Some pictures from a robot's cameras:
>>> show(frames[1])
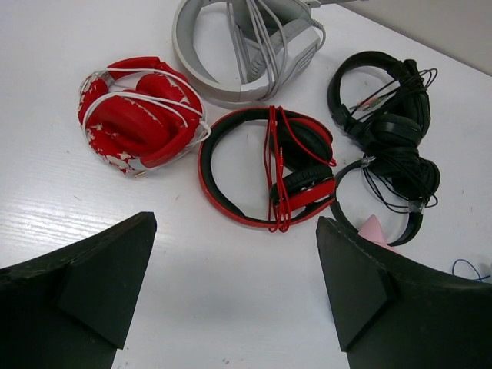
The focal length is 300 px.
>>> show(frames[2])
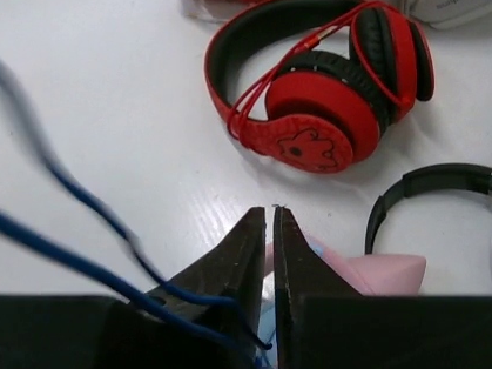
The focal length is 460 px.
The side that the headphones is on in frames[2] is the right.
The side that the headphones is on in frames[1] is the left.
